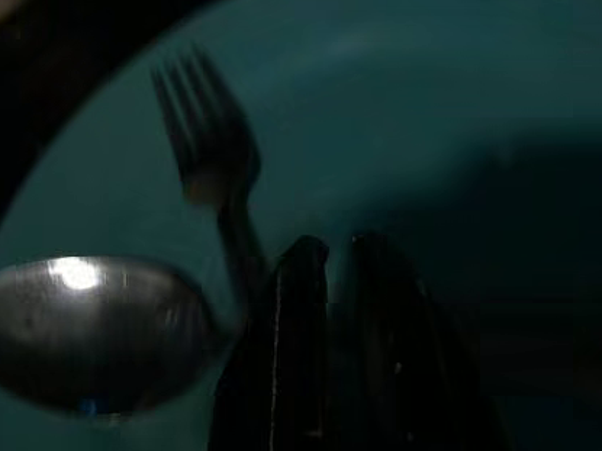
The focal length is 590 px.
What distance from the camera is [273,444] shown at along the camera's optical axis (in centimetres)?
6.5

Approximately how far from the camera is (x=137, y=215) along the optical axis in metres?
0.171

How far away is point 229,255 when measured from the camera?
0.518 feet

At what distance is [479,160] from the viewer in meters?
0.151

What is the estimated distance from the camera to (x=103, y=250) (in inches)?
6.56

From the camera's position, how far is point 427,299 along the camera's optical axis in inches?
3.31

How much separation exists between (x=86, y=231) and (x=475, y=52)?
0.401 ft

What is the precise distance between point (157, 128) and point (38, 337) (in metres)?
0.072

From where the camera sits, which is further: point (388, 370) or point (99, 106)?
point (99, 106)

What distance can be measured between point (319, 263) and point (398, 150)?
76 millimetres

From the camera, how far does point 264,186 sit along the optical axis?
0.553 feet

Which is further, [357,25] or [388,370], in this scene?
[357,25]

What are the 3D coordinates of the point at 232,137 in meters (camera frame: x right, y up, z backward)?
(-0.021, 0.027, -0.181)

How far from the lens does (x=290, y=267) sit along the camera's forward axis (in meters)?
0.091

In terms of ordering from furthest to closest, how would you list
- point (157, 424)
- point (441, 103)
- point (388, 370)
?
point (441, 103)
point (157, 424)
point (388, 370)

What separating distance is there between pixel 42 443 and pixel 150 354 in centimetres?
2.9

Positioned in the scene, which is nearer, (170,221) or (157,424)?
(157,424)

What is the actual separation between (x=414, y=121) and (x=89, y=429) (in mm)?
112

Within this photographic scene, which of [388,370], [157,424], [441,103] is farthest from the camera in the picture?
[441,103]

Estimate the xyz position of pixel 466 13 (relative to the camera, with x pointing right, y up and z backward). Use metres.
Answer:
(0.048, 0.062, -0.171)

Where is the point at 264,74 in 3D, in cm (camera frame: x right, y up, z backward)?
(-1.2, 4.8, -18.5)

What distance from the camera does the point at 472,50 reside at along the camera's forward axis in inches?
6.58

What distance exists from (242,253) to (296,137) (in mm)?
40
